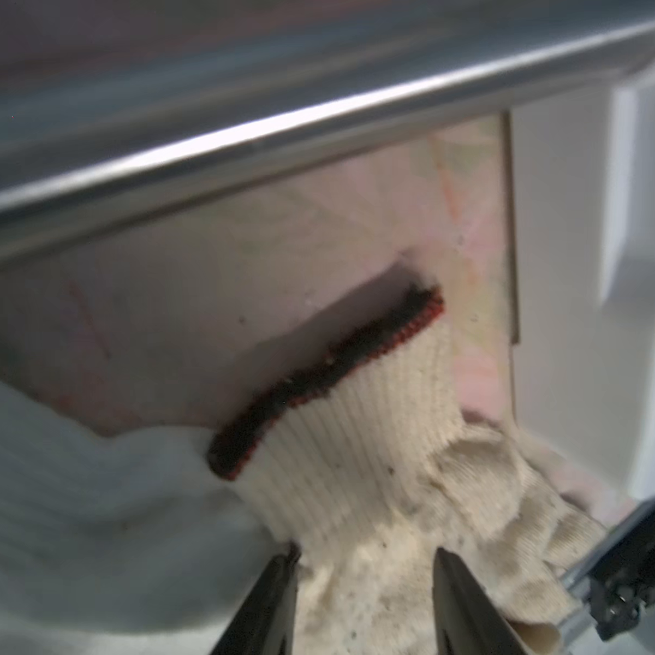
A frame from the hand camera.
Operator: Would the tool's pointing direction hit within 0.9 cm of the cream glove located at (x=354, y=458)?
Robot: Nope
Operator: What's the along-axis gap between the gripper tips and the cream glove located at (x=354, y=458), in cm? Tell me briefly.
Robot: The cream glove located at (x=354, y=458): 1.3 cm.
